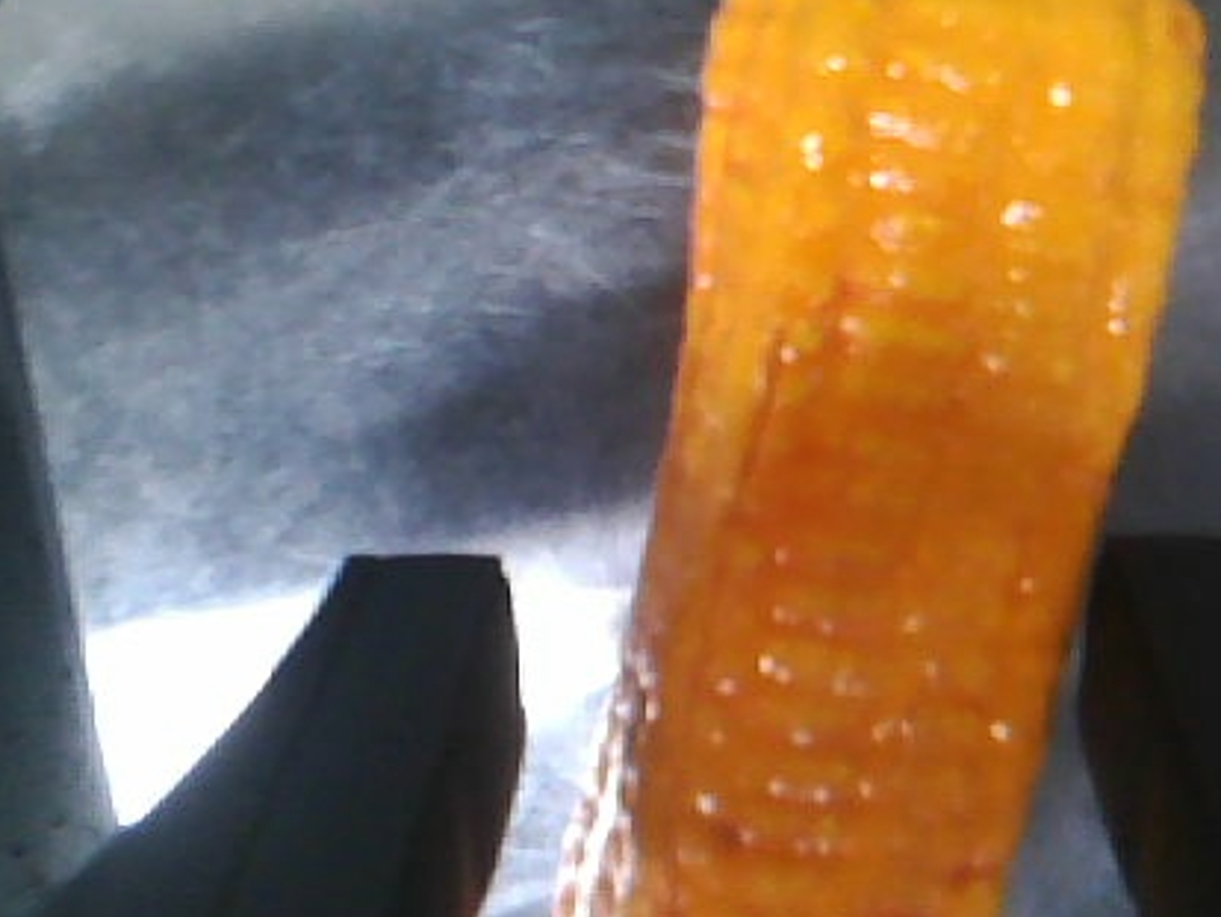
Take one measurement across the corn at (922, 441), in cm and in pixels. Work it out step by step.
Physical span ≈ 3.6 cm
Endpoints: (676, 398), (1109, 475)
Span in pixels = sqrt((1109 - 676)^2 + (475 - 398)^2) = 440 px
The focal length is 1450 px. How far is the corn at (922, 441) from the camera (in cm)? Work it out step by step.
Distance from the camera = focal length * physical span / span in pixels = 1450 * 3.6 / 440 = 11.9 cm
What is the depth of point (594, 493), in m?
0.15
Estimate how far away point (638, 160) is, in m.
0.15
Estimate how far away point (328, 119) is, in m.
0.15
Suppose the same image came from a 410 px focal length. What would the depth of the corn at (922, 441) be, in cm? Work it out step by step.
Distance from the camera = focal length * physical span / span in pixels = 410 * 3.6 / 440 = 3.4 cm
